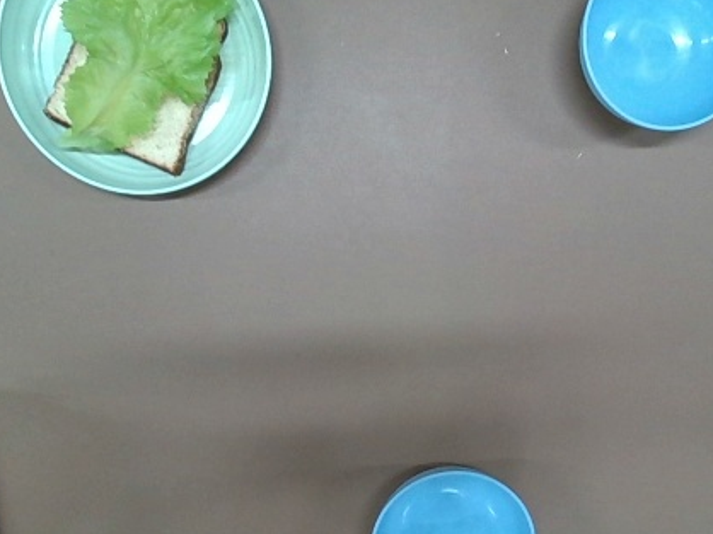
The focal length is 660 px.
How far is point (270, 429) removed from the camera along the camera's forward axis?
55.3cm

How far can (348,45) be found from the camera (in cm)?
52.5

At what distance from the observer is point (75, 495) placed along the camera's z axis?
560 mm

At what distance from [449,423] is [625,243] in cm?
21.0

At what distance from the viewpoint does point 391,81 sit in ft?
1.730

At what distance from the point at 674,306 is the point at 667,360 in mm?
47

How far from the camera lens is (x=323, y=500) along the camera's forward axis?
55.9cm

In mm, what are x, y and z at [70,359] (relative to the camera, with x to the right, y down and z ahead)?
(-234, 76, 549)

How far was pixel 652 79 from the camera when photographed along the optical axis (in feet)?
1.718

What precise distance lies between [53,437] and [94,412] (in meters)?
0.042

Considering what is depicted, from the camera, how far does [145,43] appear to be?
1.630 feet

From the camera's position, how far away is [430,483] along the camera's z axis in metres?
0.543

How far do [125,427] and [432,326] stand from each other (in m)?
0.270

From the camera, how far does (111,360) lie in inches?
21.61

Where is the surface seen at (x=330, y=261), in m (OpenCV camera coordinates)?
(-0.021, -0.003, 0.540)

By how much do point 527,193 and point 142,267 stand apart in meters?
0.315

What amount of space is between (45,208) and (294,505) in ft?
1.036

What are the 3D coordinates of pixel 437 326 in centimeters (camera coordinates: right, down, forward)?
(6.7, 5.0, 54.4)
